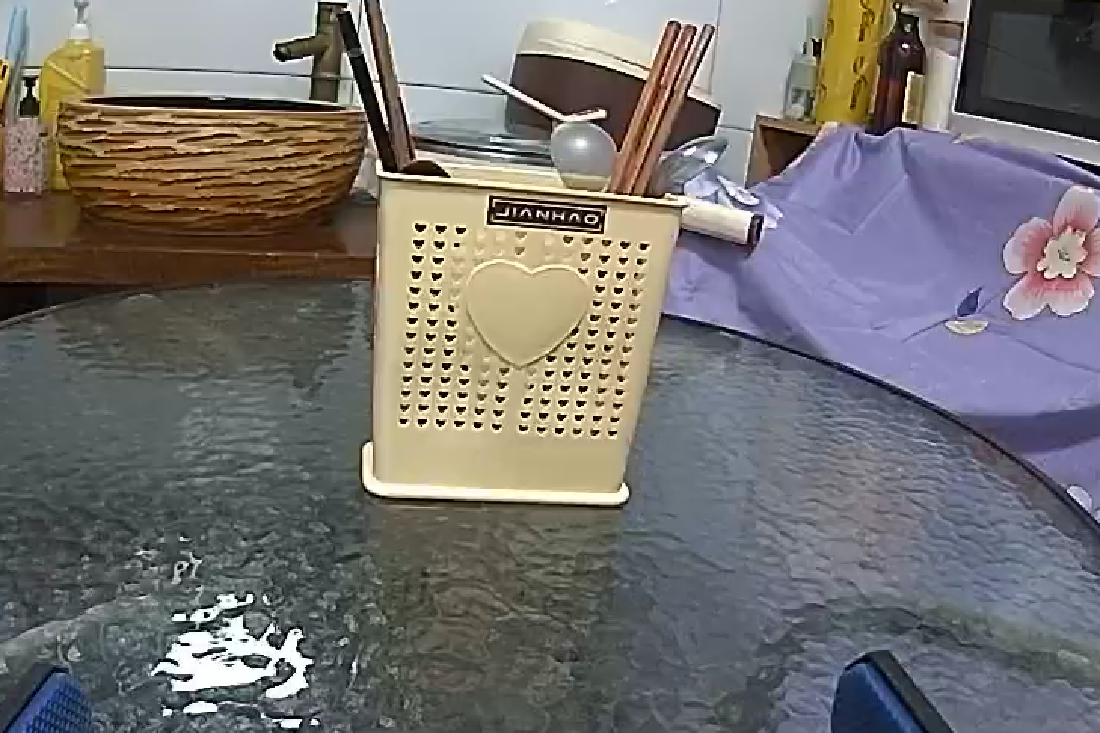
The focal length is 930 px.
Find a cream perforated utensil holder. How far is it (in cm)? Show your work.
Location: (516, 344)
Opposite edges: (375, 334), (652, 349)
Apparent size = √((652 - 375)² + (349 - 334)²) = 277 px
True size ≈ 13.2 cm
Depth = focal length × true size / apparent size = 930 × 13.2 / 277 = 44.3 cm
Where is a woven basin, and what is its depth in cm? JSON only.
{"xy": [212, 156], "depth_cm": 93.3}
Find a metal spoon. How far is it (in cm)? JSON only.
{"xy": [577, 148], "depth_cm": 47.1}
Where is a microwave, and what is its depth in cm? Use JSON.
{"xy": [1079, 73], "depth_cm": 91.8}
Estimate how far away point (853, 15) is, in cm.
129.3
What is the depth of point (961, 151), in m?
1.040
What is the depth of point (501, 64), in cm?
139.2
